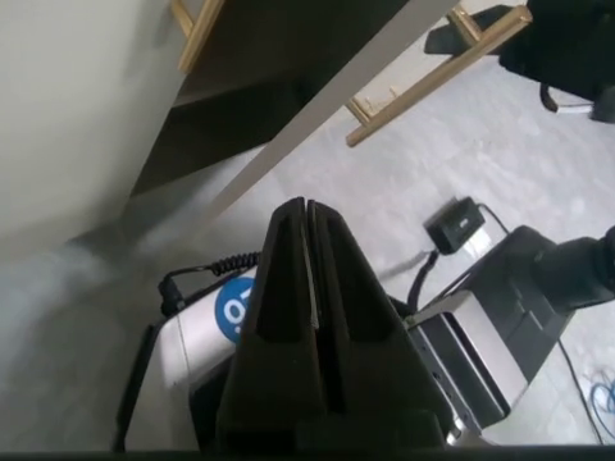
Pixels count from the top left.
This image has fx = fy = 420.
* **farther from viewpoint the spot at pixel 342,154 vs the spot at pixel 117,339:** the spot at pixel 342,154
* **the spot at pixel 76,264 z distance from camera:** 0.69 m
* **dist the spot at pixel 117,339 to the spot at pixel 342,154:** 0.67 m
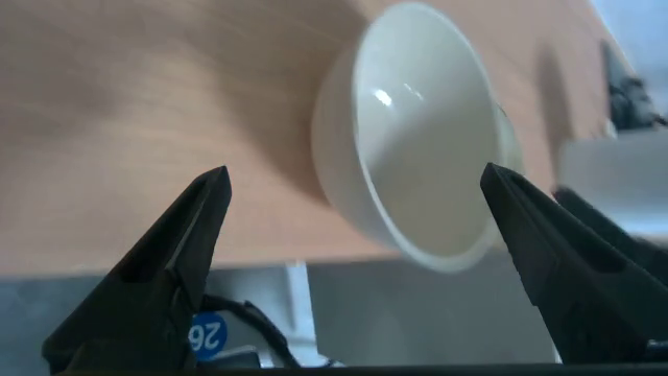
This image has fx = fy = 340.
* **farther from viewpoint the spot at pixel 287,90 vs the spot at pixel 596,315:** the spot at pixel 287,90
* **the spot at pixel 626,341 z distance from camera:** 0.07 m
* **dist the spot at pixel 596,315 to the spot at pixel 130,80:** 0.17 m
